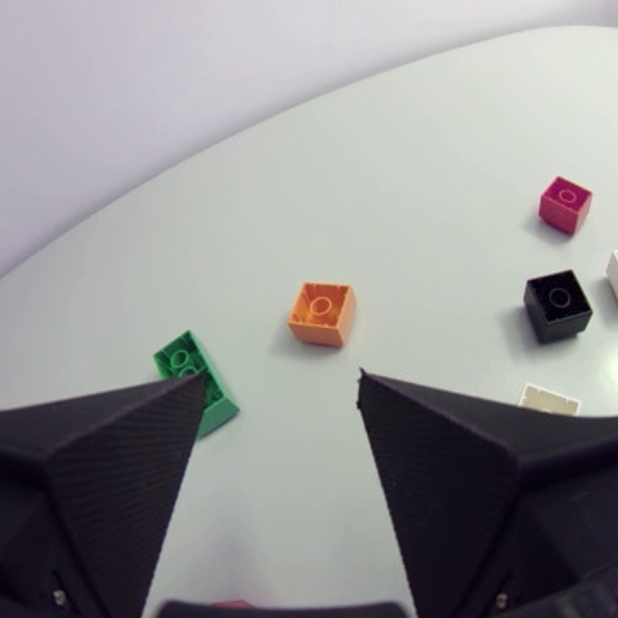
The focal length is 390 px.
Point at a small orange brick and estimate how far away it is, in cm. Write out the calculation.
Pixel: (321, 316)
Edges: (318, 344), (325, 284)
Size in the image = √((325 - 318)² + (344 - 284)²) = 60 px
Physical size ≈ 3.7 cm
Depth = focal length × physical size / size in the image = 390 × 3.7 / 60 = 24.1 cm
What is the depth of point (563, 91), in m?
0.324
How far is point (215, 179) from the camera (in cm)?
42.4
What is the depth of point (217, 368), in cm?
25.3
